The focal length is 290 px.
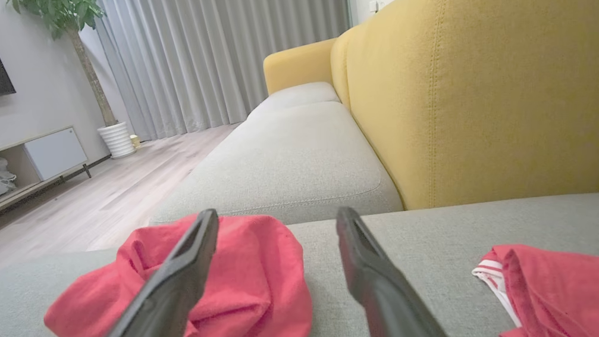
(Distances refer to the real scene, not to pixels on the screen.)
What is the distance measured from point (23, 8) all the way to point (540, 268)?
12.716 feet

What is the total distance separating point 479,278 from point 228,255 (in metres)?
0.214

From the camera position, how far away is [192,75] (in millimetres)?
3670

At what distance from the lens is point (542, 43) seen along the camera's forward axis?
40.8cm

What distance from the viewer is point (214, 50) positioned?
355.8 cm

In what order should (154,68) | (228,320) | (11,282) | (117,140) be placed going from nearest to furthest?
(228,320) < (11,282) < (117,140) < (154,68)

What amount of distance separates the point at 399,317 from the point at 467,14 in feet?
1.524

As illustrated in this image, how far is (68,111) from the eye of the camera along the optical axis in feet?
9.266

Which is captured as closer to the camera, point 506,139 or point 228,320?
point 228,320

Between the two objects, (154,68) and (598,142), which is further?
(154,68)

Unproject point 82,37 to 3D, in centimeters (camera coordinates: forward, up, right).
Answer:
(320.4, 150.3, -246.5)

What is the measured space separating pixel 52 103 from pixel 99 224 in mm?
1965

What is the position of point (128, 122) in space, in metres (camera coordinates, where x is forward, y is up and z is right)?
(3.808, 0.627, -2.301)

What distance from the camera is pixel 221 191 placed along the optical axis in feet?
2.088

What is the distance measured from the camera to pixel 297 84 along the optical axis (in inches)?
109.64

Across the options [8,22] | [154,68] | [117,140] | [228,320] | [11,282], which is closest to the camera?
[228,320]

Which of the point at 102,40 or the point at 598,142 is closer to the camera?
the point at 598,142

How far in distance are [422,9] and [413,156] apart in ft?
0.738

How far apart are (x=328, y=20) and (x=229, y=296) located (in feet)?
12.110

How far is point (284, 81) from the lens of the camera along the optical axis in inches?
110.60

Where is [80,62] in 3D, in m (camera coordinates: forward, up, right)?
(3.081, 1.170, -2.400)

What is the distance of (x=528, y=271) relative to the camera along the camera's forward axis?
0.192m

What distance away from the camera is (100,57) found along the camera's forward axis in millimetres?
3428
